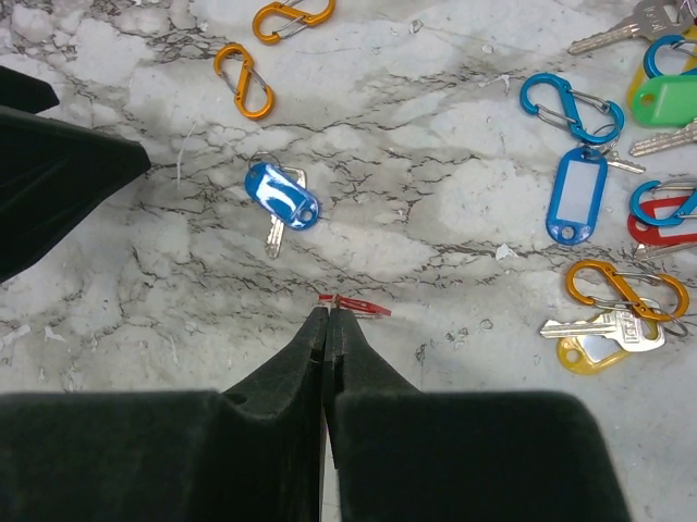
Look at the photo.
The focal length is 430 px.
dist the point at (190, 38) to the point at (267, 318)? I need it in cm. Roughly is fine. Answer in JSON. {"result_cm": 18}
Distance of the point at (312, 364) from the lens? I need it in cm. Roughly is fine. Answer in JSON. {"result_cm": 9}
I need to know: is the point at (410, 319) nearer the camera than the point at (190, 38) is? Answer in JSON. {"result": true}
Work out how far the point at (401, 318) is from the point at (312, 364). I need it in cm. Roughly is fine. Answer in JSON. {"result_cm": 14}
From this vantage point, how far off is the point at (267, 318)? I need it in cm. Roughly is fine. Answer in JSON. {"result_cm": 24}
Tell me how far into the scene the point at (401, 318) sits, measured from the camera. I need it in cm. Roughly is fine. Answer in JSON. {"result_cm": 22}
I'm wondering how far the point at (509, 300) is from the point at (438, 321). I need it in cm. Roughly is fine. Answer in JSON. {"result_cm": 4}
I want to know how far the point at (509, 300) is from the camera. I need it in cm. Roughly is fine. Answer in JSON. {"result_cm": 21}
